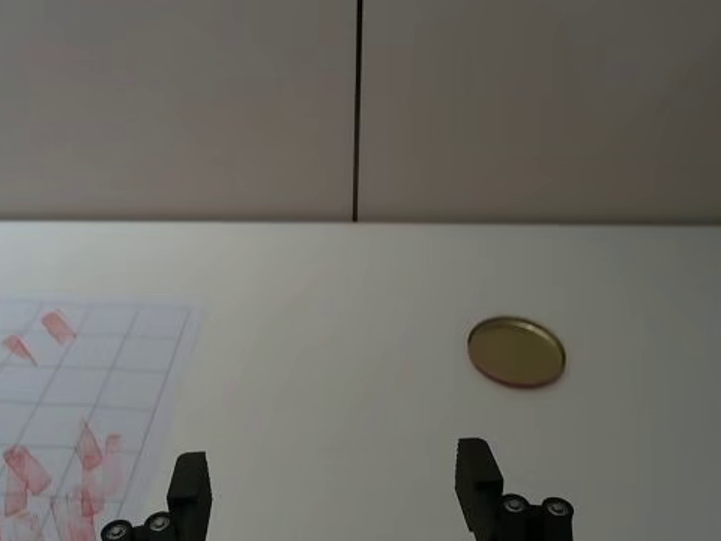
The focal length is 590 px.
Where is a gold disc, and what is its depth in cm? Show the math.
Pixel: (517, 352)
Endpoints: (467, 340), (565, 364)
Size in the image = √((565 - 467)² + (364 - 340)²) = 101 px
Real size ≈ 6.6 cm
Distance = focal length × real size / size in the image = 590 × 6.6 / 101 = 38.6 cm
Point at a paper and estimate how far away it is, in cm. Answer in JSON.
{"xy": [9, 435], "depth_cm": 36.2}
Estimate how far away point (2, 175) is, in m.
0.522
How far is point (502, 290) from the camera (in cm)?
44.5
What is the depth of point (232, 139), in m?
0.490
